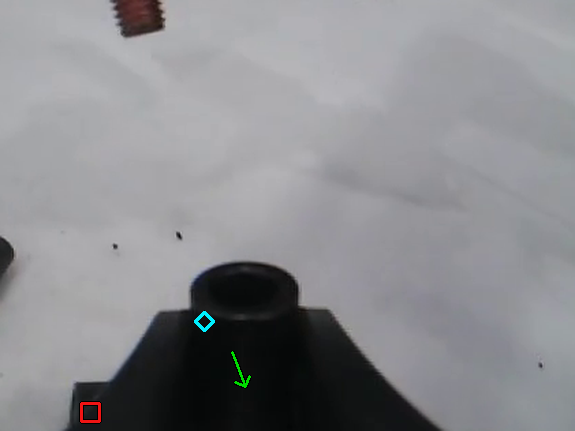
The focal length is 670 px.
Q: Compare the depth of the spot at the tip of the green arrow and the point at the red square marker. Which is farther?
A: the spot at the tip of the green arrow
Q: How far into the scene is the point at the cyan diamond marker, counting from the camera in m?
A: 0.103 metres
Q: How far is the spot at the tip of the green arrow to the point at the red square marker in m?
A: 0.028 metres
